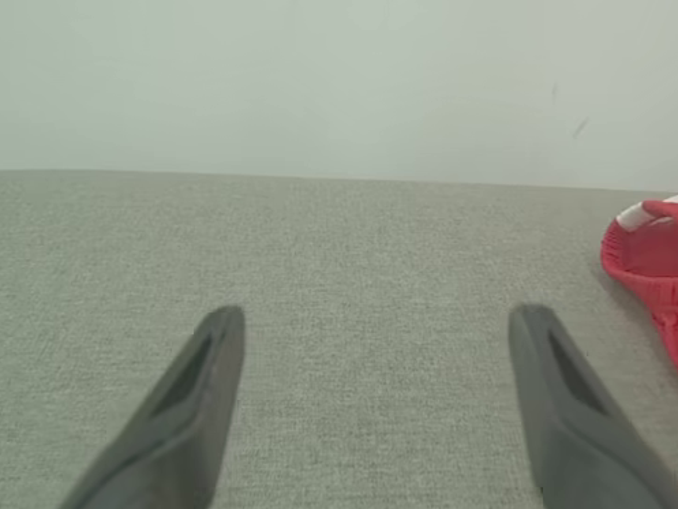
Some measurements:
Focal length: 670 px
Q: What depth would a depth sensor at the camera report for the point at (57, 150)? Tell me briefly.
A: Roughly 62.8 cm.
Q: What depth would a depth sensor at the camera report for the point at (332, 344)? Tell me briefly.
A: Roughly 28.4 cm.
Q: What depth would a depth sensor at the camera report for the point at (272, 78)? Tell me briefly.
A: Roughly 60.4 cm.
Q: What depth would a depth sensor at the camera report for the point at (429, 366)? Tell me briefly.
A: Roughly 27.2 cm.
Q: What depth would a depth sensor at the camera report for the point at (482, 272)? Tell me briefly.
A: Roughly 34.1 cm.
